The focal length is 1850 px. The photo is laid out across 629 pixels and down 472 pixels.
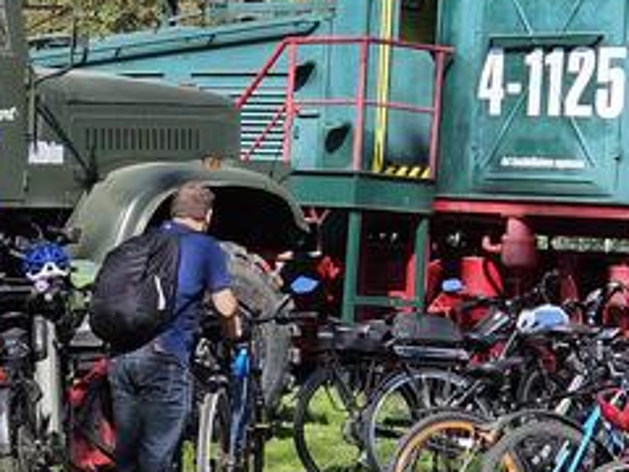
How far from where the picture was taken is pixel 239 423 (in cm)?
859

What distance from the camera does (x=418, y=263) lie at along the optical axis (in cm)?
1406

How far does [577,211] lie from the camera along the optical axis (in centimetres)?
1347

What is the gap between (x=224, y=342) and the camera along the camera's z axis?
8.56 meters

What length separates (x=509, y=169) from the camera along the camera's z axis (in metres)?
13.9

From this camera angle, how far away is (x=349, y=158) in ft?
45.7

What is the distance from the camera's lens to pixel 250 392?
8646 millimetres

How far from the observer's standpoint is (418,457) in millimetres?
7957

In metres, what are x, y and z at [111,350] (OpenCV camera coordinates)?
(-0.92, 0.52, 8.35)

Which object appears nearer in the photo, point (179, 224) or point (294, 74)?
point (179, 224)

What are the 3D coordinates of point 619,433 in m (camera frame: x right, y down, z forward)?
(1.23, 0.80, 7.63)

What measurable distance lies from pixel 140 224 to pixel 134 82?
6.06ft

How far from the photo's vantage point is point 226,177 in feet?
38.2

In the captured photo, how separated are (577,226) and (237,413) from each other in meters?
5.73

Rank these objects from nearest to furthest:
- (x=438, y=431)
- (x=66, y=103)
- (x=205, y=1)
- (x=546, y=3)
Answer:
(x=438, y=431)
(x=66, y=103)
(x=546, y=3)
(x=205, y=1)

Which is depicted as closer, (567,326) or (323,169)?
(567,326)

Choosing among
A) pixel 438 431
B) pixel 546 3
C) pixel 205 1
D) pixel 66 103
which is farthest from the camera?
pixel 205 1

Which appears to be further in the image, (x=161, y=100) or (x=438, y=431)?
(x=161, y=100)

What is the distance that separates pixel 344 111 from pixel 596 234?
6.89 feet

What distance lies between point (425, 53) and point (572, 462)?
723 centimetres

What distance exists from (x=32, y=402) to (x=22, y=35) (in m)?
3.03

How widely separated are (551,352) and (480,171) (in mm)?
5510

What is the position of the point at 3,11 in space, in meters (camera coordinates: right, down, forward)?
(-1.80, -1.30, 10.60)
